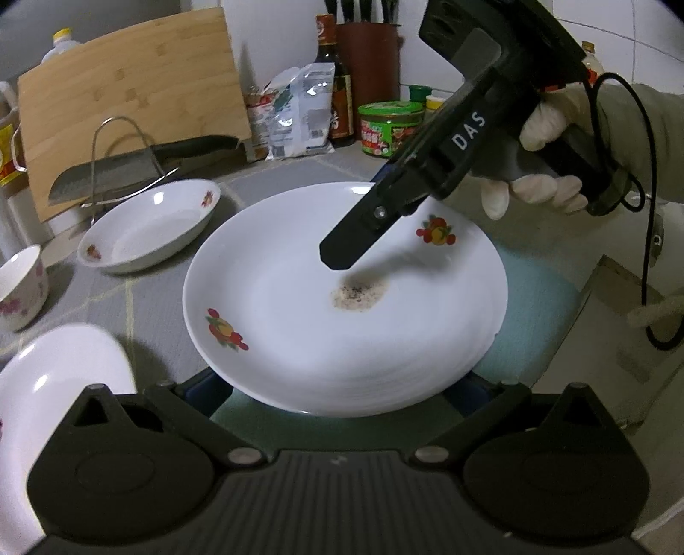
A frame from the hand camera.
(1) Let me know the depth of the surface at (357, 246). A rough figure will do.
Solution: 0.15 metres from the camera.
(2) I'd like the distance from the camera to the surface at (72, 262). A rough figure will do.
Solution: Close to 0.31 metres.
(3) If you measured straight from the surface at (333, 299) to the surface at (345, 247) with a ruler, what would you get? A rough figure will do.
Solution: roughly 0.05 metres
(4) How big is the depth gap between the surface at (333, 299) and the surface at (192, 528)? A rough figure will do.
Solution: 0.15 metres more distance.
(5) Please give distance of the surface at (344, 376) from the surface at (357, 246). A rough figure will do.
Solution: 0.06 metres
